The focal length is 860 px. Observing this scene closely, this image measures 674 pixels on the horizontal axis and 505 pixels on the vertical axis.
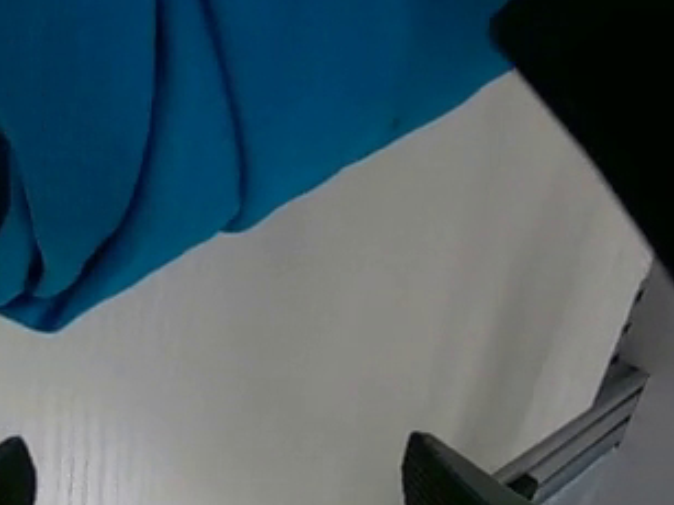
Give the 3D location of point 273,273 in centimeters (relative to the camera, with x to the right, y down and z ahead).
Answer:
(-2.3, 0.7, 29.0)

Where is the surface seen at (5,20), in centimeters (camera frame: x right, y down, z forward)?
(-4.7, -3.3, 11.8)

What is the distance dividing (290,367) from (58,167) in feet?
0.638

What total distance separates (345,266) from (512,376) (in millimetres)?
225

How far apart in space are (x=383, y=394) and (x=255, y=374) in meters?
0.101

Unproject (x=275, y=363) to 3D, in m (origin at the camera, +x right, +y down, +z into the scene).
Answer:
(-0.023, 0.041, 0.312)

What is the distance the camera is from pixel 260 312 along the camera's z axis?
293 mm

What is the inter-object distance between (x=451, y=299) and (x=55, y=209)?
0.283 m

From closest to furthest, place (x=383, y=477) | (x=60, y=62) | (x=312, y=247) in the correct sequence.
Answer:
1. (x=60, y=62)
2. (x=312, y=247)
3. (x=383, y=477)

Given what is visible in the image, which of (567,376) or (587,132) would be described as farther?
(567,376)

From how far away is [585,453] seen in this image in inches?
28.15

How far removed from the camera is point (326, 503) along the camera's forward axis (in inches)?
15.37

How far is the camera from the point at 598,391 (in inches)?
28.52

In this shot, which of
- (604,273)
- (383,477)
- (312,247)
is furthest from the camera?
(604,273)

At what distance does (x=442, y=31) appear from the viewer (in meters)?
0.195

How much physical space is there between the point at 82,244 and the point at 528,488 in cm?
50.7

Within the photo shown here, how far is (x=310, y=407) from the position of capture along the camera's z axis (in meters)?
0.344

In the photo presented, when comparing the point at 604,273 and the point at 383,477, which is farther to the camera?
the point at 604,273

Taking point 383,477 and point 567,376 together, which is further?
point 567,376

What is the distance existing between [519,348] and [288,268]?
242 millimetres

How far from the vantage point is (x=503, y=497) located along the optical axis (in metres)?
0.115

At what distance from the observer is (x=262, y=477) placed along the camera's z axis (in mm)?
336

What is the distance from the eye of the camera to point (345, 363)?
0.354 metres
